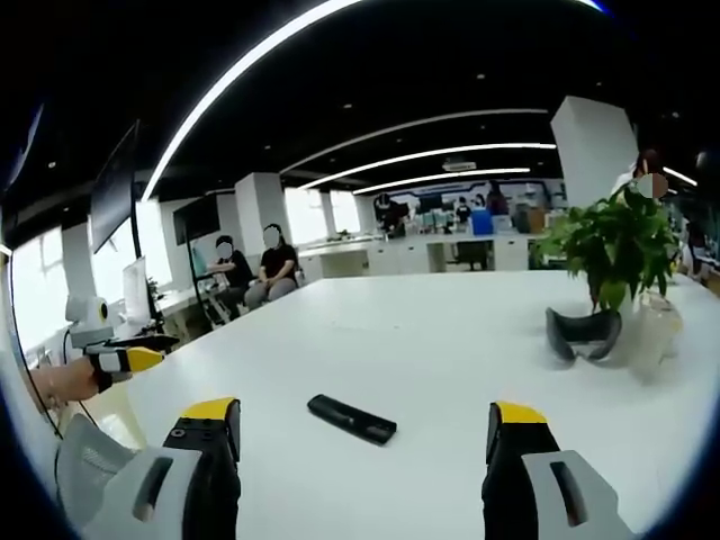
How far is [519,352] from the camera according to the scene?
1.240ft

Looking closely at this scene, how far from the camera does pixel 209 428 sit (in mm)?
68

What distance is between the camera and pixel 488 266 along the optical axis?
2744 millimetres

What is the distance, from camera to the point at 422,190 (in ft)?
16.54

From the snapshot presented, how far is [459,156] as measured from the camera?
442.4 cm

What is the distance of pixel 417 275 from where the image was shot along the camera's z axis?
3.630 feet

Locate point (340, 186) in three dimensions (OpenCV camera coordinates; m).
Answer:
(-0.483, -2.373, 5.130)

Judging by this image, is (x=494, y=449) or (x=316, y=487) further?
(x=316, y=487)

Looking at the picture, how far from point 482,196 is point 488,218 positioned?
2.61 meters

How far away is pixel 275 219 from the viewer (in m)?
3.68

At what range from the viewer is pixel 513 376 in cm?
32.3

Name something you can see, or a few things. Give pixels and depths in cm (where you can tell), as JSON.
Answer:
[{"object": "table", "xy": [326, 349], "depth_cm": 54.8}, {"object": "clear vessel", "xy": [656, 325]}, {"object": "potted green plant", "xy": [614, 242]}]

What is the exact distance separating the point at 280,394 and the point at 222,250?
7.938ft

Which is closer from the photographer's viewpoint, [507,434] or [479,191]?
[507,434]

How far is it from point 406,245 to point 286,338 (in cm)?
219.9

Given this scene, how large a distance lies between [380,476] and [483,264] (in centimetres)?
329.5

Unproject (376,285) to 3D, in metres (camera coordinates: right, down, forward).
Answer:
(0.067, -0.015, 1.054)

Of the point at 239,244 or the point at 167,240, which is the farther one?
the point at 239,244
